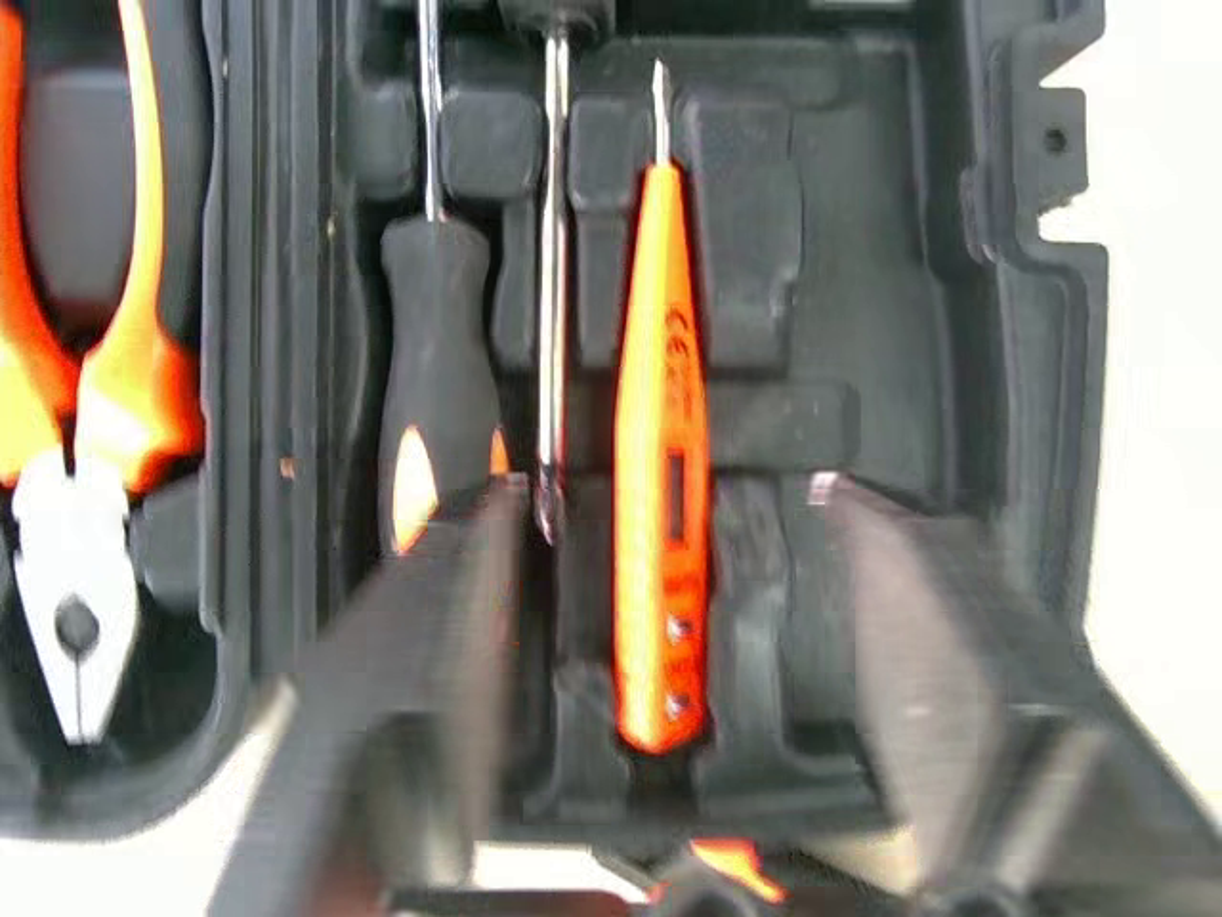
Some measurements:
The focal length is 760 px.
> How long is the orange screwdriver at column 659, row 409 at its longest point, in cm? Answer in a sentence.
Based on the photo, the length of the orange screwdriver at column 659, row 409 is estimated at 12.9 centimetres.
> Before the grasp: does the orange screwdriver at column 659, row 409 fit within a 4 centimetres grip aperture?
yes
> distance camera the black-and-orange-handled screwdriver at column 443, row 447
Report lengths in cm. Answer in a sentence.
The black-and-orange-handled screwdriver at column 443, row 447 has a depth from the camera of 13.3 centimetres.
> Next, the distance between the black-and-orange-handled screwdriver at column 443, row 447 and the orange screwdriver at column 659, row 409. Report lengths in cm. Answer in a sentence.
Taking depth into account, the black-and-orange-handled screwdriver at column 443, row 447 and the orange screwdriver at column 659, row 409 are 3.9 centimetres apart.
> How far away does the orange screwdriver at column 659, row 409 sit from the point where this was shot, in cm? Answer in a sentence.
The orange screwdriver at column 659, row 409 sits 13.4 centimetres from the camera.
